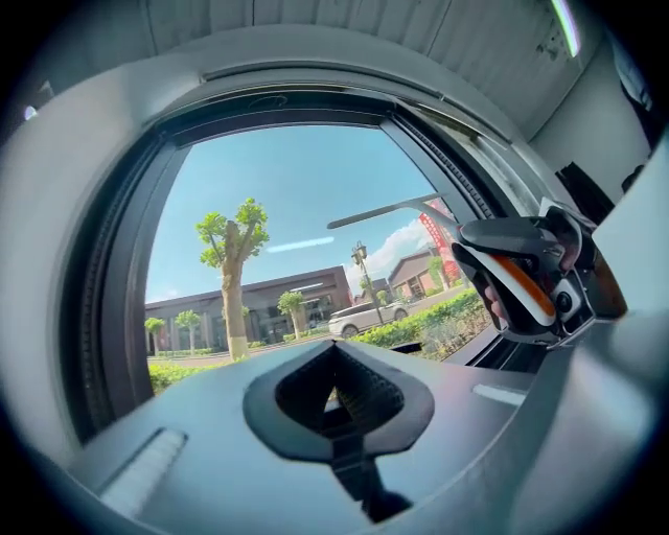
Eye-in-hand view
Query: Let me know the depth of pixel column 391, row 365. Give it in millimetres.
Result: ~68 mm
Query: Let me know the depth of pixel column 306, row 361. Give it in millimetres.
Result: ~76 mm
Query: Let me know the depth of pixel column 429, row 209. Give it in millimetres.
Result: ~160 mm
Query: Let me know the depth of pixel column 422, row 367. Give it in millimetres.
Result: ~63 mm
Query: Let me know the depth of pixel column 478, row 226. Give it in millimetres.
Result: ~108 mm
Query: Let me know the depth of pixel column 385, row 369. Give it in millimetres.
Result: ~66 mm
